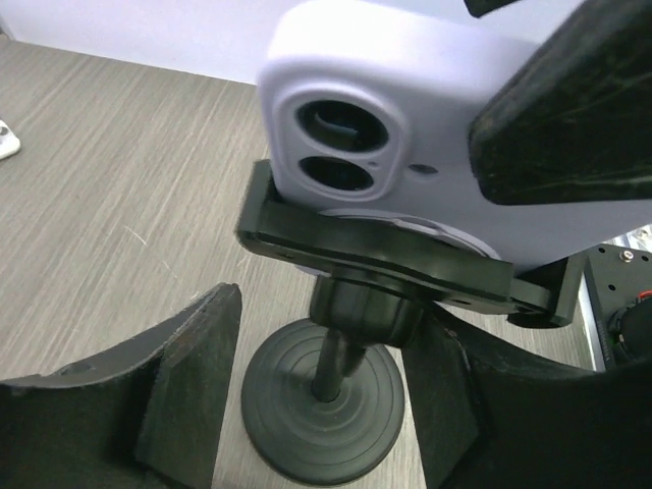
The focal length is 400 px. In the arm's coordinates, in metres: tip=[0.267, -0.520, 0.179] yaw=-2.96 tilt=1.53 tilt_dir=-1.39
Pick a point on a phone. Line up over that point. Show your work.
Phone: at (372, 91)
Going straight down, the gripper lands at: (307, 405)
Offset right in the picture: about 0.003 m
Offset up in the picture: about -0.024 m (measured parallel to the ground, though from here the point appears above the landing spot)
Picture right, in the arm's axes = (cos(yaw), sin(yaw)) = (cos(-2.96), sin(-2.96)) = (-0.984, -0.181)
Picture up, in the arm's axes = (-sin(yaw), cos(yaw)) = (0.181, -0.984)
Move = offset right * picture right + offset up * picture up = 0.003 * (-0.984, -0.181) + (-0.024) * (0.181, -0.984) = (-0.007, 0.023) m
Target = tip + move = (0.267, -0.520) + (-0.007, 0.023) = (0.260, -0.497) m
Distance to move = sqrt((-0.007)^2 + 0.023^2) = 0.024 m
Lined up before moving (within 0.02 m)? 0.024 >= 0.02, so no
